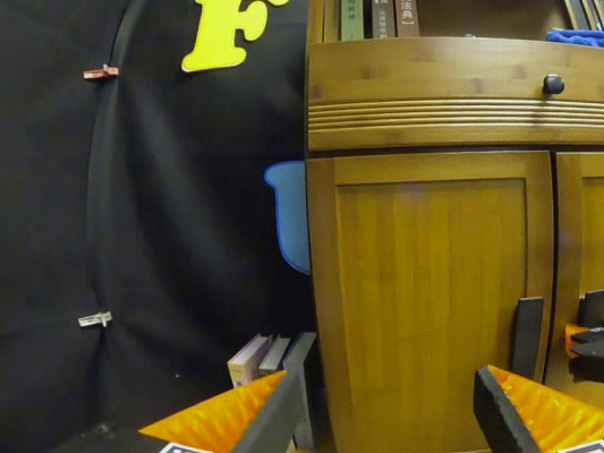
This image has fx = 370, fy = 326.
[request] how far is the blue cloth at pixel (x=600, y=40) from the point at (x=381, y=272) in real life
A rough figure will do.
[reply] 53 centimeters
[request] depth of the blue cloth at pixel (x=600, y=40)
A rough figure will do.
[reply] 34 centimeters
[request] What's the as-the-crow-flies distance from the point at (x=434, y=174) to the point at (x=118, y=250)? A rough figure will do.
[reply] 86 centimeters
